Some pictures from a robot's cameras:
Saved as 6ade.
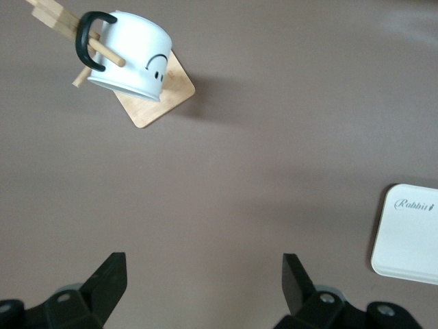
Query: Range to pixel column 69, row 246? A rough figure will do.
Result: Somewhere near 65 centimeters.
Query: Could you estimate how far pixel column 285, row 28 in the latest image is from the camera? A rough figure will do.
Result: 58 centimeters from the camera.
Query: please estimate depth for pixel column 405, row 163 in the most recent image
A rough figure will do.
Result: Roughly 60 centimeters.
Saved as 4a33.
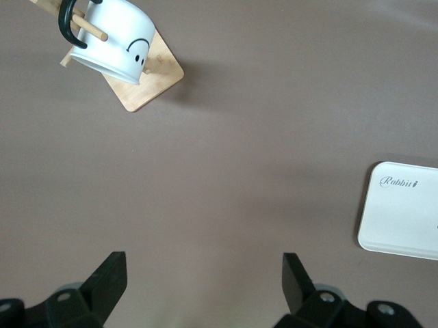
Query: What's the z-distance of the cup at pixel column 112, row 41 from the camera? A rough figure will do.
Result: Estimated at 33 centimeters.
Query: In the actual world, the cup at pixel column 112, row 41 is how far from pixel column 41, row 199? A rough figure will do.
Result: approx 52 centimeters
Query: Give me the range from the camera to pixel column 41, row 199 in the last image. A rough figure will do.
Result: It's 66 centimeters away.
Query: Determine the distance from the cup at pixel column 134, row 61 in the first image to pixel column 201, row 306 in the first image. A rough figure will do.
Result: roughly 59 centimeters
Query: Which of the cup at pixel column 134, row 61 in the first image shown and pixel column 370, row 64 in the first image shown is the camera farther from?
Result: It would be pixel column 370, row 64 in the first image shown.
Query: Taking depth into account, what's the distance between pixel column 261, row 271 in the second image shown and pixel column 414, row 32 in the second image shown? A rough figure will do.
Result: Looks like 66 centimeters.
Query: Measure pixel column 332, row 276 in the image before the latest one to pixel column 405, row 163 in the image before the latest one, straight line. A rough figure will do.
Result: Close to 32 centimeters.
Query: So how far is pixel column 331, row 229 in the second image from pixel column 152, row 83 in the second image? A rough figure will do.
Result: Around 55 centimeters.
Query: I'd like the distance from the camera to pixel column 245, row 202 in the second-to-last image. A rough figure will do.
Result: Pixel column 245, row 202 in the second-to-last image sits about 62 centimeters away.
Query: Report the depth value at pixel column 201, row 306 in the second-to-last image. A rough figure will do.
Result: I'd estimate 66 centimeters.
